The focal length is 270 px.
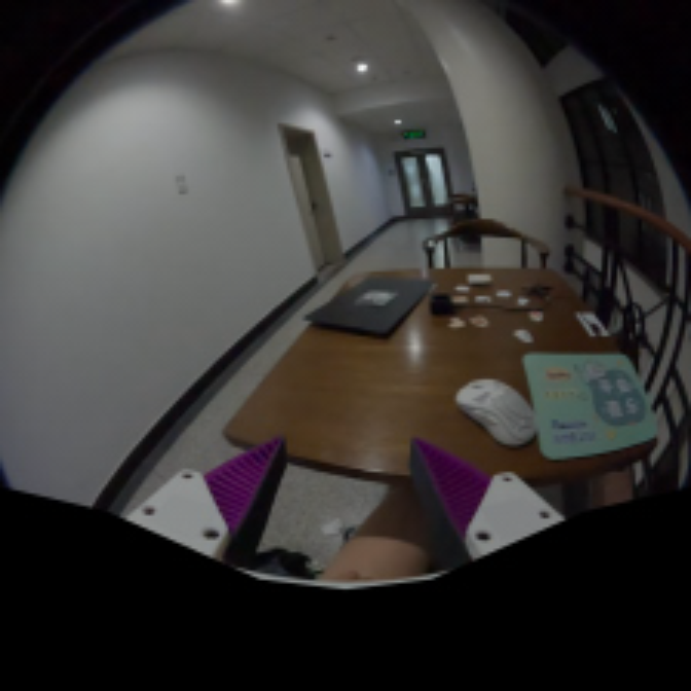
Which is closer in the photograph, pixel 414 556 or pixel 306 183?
pixel 414 556

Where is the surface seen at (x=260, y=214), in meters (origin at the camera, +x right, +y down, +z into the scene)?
(-0.817, -1.247, 2.284)

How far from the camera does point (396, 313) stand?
0.593 meters

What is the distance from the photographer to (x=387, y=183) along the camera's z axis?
20.166 ft

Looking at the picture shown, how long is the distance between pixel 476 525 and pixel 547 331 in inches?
20.28

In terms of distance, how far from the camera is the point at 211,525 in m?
0.065

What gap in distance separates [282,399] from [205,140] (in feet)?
7.372

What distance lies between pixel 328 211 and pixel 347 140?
1.878m

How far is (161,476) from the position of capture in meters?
1.209

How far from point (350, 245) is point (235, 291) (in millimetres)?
2719

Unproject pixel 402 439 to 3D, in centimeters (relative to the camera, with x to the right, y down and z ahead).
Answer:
(7.1, 12.0, 32.2)

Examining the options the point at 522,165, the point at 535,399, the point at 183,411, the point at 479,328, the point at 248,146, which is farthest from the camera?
the point at 248,146

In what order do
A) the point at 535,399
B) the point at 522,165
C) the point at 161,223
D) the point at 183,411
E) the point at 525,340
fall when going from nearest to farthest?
the point at 535,399
the point at 525,340
the point at 522,165
the point at 161,223
the point at 183,411

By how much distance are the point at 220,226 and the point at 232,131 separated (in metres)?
0.992

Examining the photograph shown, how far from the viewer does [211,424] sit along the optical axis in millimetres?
1580

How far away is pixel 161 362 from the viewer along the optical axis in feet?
4.921

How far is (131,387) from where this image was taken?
1.264m

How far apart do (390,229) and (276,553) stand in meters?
6.346

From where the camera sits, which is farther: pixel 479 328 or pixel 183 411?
pixel 183 411

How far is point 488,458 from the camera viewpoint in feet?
0.864

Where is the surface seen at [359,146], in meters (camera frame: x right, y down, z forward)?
(0.276, -4.102, 4.475)

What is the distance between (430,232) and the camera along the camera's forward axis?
486.3 centimetres

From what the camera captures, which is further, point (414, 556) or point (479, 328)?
point (479, 328)
